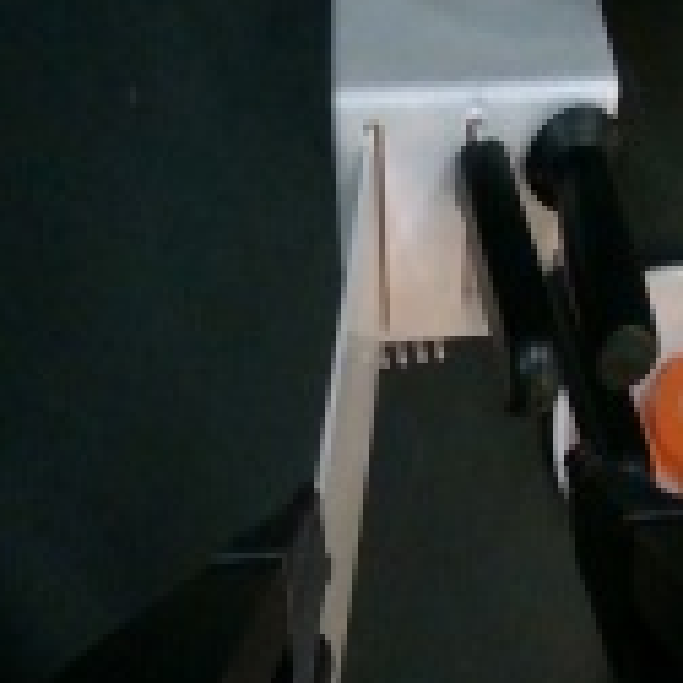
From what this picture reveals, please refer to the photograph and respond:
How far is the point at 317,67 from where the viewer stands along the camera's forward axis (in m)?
0.33

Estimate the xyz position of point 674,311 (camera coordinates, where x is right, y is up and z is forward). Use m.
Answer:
(0.131, 0.009, 0.322)

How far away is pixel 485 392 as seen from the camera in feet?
1.12

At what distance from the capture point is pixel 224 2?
12.72 inches

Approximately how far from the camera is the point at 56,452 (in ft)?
1.20

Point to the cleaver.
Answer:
(338, 495)

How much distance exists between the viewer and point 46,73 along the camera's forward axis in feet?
1.10

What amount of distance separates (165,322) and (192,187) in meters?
0.04

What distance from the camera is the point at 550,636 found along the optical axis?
36.1cm

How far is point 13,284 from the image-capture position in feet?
1.16

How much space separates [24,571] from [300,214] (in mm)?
169

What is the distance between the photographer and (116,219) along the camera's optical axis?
0.34 m

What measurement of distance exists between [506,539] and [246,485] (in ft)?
0.36

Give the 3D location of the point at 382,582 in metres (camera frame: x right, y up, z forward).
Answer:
(0.018, -0.078, 0.363)

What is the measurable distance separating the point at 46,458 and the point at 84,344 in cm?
4.2
